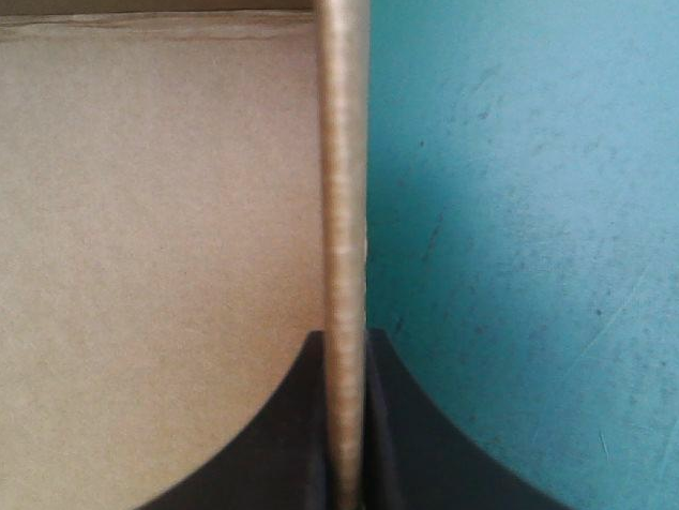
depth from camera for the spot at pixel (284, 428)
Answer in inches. Roughly 3.2 inches
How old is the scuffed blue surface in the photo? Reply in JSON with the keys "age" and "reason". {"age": null, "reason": "The photo can't show how old the surface is."}
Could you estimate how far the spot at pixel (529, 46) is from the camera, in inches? Roughly 10.2 inches
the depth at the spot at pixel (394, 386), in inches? Roughly 3.7 inches
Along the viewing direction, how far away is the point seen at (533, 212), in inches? Roughly 9.9 inches
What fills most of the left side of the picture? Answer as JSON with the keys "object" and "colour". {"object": "cardboard, apparently the inside of a box", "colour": "light brown"}
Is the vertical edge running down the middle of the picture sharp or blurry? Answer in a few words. Blurry and out of focus.
